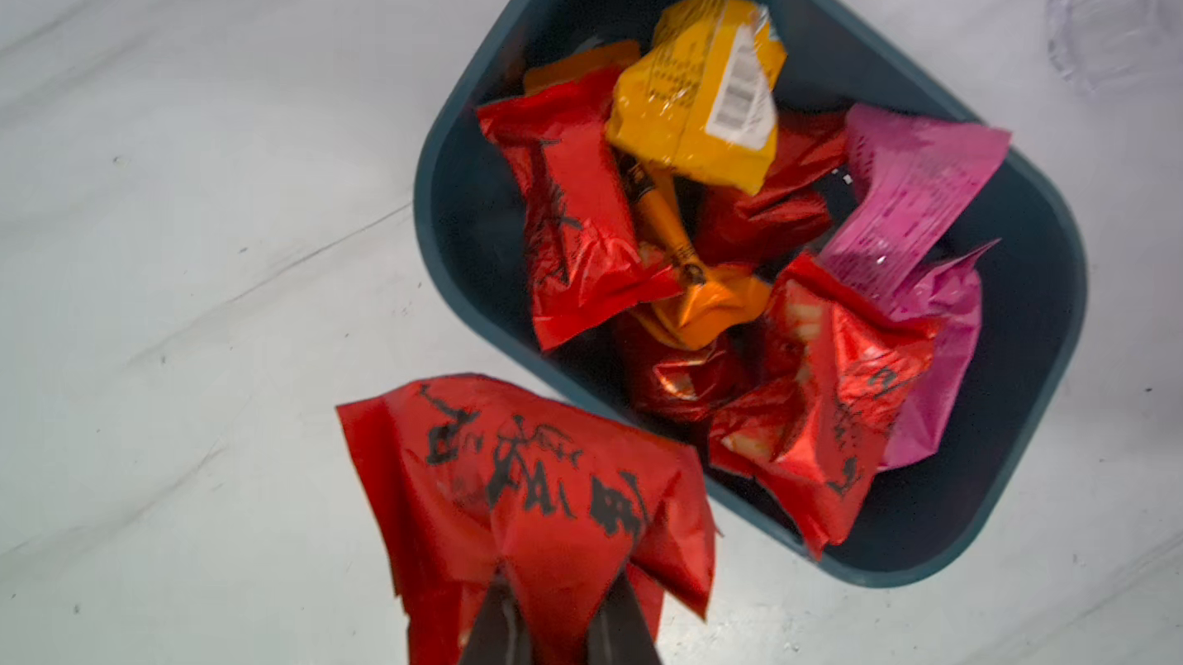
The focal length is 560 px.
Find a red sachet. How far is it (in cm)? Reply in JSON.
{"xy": [801, 434], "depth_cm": 16.9}
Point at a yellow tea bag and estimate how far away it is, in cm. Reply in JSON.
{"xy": [691, 106], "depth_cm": 17.2}
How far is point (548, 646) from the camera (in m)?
0.073
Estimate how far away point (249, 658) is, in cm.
23.1
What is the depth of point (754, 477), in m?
0.184
